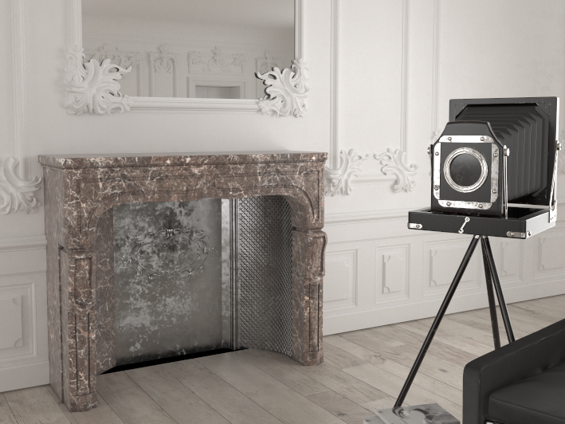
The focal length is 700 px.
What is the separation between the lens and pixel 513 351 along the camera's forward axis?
2.54 meters

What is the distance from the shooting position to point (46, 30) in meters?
3.63

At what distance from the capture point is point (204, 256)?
4.35m

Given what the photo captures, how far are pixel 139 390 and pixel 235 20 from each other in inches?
86.0

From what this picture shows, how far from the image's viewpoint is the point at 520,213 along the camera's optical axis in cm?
330

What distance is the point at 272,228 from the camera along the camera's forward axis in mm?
4310

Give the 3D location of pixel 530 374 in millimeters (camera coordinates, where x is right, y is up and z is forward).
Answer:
(913, -599, 2637)

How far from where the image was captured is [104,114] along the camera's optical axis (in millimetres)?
3836

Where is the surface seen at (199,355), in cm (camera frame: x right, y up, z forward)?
(-51, -87, 434)

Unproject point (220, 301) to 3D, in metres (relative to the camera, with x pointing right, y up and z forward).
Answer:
(-0.39, -0.56, 4.44)

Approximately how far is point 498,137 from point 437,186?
33 centimetres

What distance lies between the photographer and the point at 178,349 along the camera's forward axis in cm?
433

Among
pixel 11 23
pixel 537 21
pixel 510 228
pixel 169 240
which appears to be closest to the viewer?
pixel 510 228

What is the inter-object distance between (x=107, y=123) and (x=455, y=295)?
291 centimetres

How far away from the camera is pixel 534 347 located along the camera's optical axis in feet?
8.67

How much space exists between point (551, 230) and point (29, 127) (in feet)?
13.7

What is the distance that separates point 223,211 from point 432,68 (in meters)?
1.86

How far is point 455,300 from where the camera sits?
5291 mm

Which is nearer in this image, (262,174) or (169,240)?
(262,174)

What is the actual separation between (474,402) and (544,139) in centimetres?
139

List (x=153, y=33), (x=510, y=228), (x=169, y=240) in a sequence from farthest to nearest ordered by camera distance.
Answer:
(x=169, y=240)
(x=153, y=33)
(x=510, y=228)

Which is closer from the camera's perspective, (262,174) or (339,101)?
(262,174)
